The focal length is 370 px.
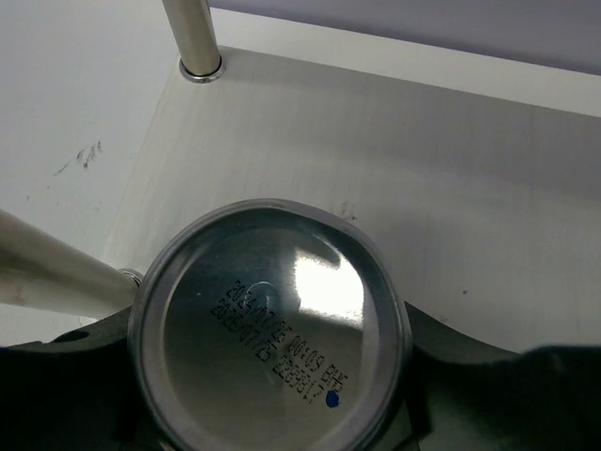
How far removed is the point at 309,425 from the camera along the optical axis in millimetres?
67

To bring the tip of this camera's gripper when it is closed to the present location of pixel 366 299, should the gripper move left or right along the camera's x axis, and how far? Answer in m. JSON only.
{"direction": "right", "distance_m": 0.019}

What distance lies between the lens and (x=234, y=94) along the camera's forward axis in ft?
0.79

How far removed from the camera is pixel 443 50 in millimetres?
337

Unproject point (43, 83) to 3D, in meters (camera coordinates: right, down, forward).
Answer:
(-0.220, -0.124, 0.312)

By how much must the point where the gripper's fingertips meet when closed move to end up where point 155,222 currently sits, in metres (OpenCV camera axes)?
(-0.076, -0.021, 0.060)

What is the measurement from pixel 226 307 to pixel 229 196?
14.4 centimetres

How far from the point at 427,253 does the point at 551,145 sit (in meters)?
0.12

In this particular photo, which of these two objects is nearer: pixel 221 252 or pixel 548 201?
pixel 221 252

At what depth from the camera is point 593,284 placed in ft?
0.69

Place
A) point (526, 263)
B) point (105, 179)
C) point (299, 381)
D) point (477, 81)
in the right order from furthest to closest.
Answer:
point (477, 81) > point (105, 179) > point (526, 263) > point (299, 381)

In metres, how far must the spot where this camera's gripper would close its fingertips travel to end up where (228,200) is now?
0.08

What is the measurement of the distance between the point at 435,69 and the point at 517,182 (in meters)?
0.15

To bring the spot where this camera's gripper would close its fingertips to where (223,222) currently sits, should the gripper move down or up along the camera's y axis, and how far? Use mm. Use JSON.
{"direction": "up", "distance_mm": 19}

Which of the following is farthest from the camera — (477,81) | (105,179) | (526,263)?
(477,81)

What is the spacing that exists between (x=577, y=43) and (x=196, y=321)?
0.39m

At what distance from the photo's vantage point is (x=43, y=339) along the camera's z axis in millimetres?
248

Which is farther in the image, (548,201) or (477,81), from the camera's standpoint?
(477,81)

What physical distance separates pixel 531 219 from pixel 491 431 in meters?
0.21

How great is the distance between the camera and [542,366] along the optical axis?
0.04 m

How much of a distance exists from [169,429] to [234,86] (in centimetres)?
21.7

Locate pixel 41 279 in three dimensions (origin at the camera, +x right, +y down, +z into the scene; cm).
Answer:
(-8.2, 1.6, 11.6)

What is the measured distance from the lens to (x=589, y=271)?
0.21 m

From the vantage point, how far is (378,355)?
0.07 metres

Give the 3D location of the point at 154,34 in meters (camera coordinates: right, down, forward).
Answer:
(-0.132, -0.177, 0.333)

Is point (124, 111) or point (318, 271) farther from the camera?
point (124, 111)

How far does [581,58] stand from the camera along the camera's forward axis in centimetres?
32.5
